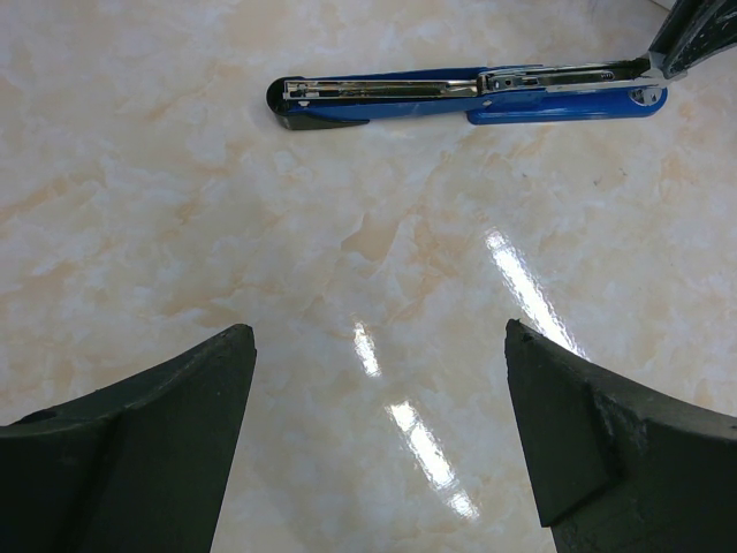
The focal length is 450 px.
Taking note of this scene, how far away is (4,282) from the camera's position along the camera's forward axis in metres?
0.281

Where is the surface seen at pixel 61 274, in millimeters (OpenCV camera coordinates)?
(-200, -2, 284)

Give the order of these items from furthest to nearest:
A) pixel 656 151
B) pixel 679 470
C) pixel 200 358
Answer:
pixel 656 151 → pixel 200 358 → pixel 679 470

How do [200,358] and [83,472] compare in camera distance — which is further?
[200,358]

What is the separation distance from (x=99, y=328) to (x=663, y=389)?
0.378m

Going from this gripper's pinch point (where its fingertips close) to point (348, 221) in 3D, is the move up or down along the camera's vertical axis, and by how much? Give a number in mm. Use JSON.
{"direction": "up", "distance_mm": 57}

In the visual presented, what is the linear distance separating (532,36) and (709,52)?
0.115 m

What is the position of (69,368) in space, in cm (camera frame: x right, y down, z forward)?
(-19.0, 5.7, 27.8)

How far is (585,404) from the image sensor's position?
0.287 feet

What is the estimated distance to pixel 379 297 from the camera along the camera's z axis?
0.985 ft

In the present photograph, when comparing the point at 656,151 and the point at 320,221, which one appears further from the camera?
the point at 656,151

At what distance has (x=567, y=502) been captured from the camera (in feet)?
0.319

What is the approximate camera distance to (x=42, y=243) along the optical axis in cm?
28.6

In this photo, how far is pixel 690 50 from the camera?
0.275m

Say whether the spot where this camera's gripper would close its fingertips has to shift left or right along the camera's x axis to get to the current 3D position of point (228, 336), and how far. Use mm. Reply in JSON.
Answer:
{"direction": "left", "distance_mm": 43}

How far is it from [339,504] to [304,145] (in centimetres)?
23.6

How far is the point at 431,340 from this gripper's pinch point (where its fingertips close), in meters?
0.156

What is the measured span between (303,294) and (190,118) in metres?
0.144

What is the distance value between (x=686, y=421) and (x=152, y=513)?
0.095m

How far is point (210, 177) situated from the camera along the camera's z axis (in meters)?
0.301

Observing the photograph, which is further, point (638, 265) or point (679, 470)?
point (638, 265)

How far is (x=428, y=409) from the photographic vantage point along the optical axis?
0.963 ft

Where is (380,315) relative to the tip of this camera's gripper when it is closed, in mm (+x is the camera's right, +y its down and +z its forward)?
(3, 6, 150)

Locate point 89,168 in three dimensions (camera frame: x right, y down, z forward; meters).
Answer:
(-0.189, -0.072, 0.295)

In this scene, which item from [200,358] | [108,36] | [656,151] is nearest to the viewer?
[200,358]

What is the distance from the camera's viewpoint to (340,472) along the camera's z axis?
284 millimetres

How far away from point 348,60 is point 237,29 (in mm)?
81
